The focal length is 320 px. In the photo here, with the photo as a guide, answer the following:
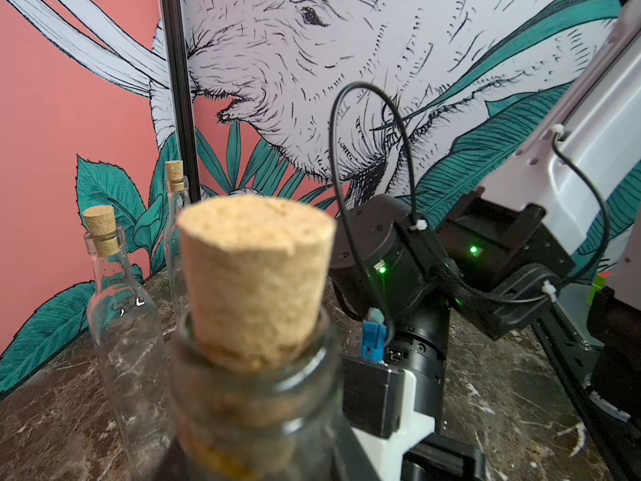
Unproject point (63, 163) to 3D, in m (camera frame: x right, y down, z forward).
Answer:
(-0.427, -0.119, 0.459)

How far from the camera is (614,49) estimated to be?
0.266 m

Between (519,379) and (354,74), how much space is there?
0.544 metres

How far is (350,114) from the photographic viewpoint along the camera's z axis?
674 millimetres

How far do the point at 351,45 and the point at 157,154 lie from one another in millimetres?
467

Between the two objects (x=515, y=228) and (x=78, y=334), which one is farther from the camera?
(x=78, y=334)

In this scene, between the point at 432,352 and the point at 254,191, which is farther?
the point at 254,191

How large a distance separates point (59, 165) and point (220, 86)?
0.386 m

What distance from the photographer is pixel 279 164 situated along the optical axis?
2.454 ft

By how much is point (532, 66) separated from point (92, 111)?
0.764m

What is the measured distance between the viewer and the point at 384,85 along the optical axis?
64.3 cm

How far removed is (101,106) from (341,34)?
1.550ft

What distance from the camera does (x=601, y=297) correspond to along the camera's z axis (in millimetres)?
416

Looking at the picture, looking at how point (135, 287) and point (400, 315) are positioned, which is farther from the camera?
point (135, 287)

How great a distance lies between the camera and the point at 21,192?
397 millimetres

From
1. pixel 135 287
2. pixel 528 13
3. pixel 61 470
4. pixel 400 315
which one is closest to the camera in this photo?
pixel 400 315

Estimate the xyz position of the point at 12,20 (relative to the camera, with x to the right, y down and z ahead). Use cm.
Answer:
(-42.7, -28.7, 36.2)

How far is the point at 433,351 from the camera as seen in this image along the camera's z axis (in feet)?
0.787

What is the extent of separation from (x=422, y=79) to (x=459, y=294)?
0.510 m

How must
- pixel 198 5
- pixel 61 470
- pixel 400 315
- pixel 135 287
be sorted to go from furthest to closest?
1. pixel 198 5
2. pixel 61 470
3. pixel 135 287
4. pixel 400 315

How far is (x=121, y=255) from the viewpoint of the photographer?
238mm

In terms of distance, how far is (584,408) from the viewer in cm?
45.4

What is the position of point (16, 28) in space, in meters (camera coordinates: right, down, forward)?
(-0.426, -0.279, 0.368)
